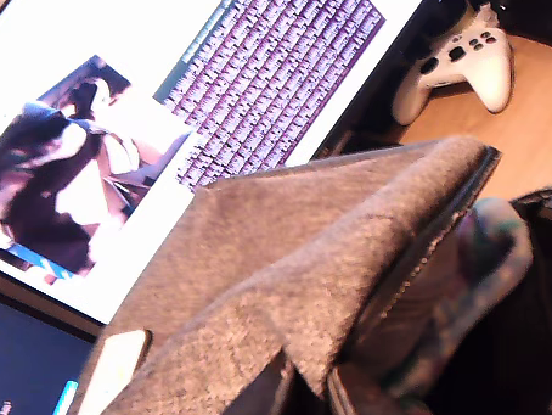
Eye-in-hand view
the depth at the surface at (404, 38)?
[A] 0.29 metres [B] 1.37 metres [C] 0.13 metres [D] 0.63 metres
[D]
Of the two, the surface at (476, 5) and the surface at (133, 239), which is closest to the camera?
[A] the surface at (133, 239) [B] the surface at (476, 5)
[A]
Farther one, the surface at (410, 7) or the surface at (333, 376)?
[A] the surface at (410, 7) [B] the surface at (333, 376)
[A]
What's the z-distance of the surface at (83, 15) from the camera?
[A] 0.14 metres [B] 0.49 metres [C] 0.26 metres
[B]
